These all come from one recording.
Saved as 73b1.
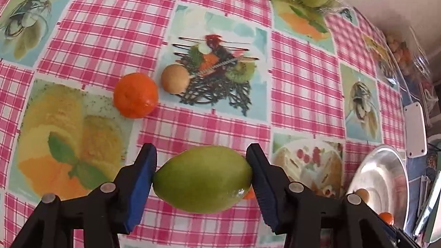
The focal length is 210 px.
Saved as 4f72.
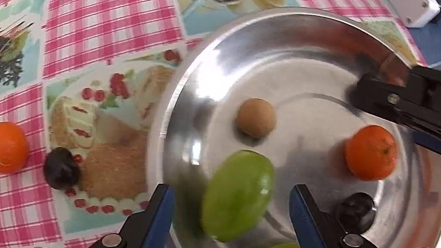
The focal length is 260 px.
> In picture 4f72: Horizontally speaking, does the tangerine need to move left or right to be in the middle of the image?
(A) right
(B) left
(B)
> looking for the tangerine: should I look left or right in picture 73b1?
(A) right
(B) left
(B)
